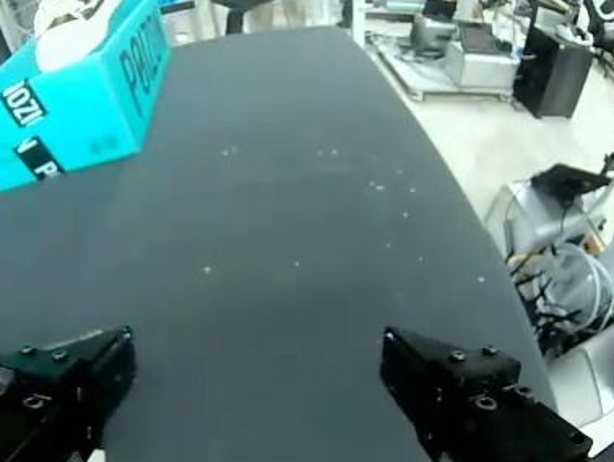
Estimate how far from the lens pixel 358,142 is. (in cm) 42.1 centimeters
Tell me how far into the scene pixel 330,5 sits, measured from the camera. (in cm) 243.5 centimeters
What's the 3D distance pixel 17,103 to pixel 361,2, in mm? 1340 millimeters
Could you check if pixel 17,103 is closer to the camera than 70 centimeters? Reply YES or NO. YES
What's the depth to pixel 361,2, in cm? 119.5 centimeters
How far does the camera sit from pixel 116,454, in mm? 199 millimeters
